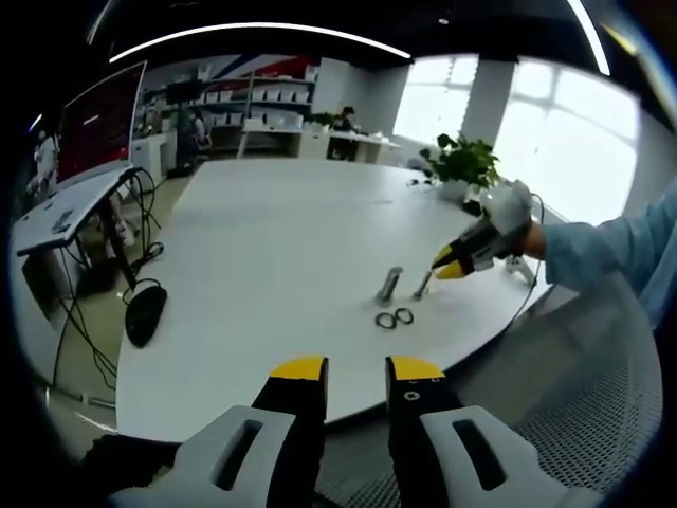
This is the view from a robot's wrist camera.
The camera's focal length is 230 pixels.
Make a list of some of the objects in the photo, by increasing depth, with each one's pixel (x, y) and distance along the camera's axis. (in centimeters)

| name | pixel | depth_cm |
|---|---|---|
| green potted plant | [461, 163] | 89.4 |
| green potted plant | [324, 121] | 288.9 |

